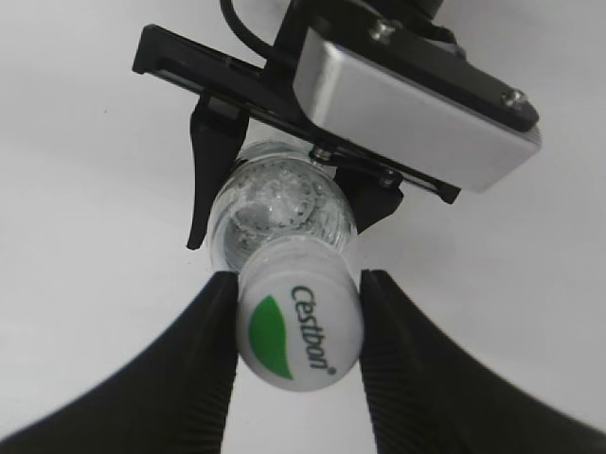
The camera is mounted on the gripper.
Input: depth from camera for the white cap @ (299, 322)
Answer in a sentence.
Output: From the lens, the white cap @ (299, 322) is about 4.1 inches away.
